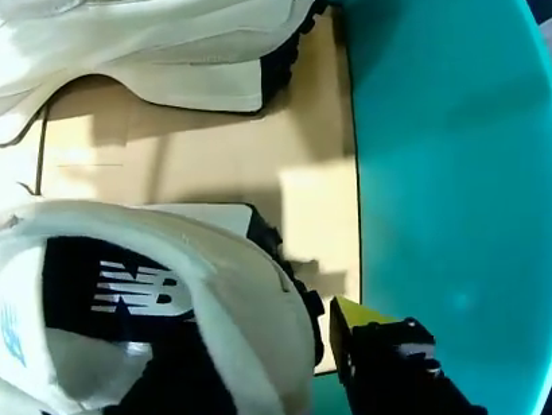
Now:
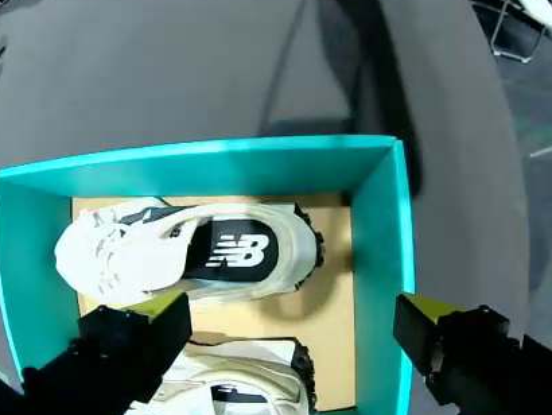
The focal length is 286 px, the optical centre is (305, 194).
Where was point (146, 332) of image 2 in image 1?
on the gripper
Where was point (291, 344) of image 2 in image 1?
[245, 211]
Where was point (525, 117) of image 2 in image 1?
hidden
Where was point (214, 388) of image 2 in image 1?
[85, 303]
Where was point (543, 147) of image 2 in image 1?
hidden
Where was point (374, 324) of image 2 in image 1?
[422, 126]
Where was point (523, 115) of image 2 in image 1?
hidden
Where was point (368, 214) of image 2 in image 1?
out of view
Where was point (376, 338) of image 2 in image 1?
[432, 151]
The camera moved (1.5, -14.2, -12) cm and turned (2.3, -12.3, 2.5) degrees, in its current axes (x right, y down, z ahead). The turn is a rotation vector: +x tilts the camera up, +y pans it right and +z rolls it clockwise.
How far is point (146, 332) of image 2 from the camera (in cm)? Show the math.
Match in image 1: it moves with the camera, so can't triangulate
Depth: about 6.8 cm
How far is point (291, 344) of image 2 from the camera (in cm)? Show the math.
Match in image 1: (245, 211)
Lens distortion: too large to triangulate
Depth: about 26.9 cm
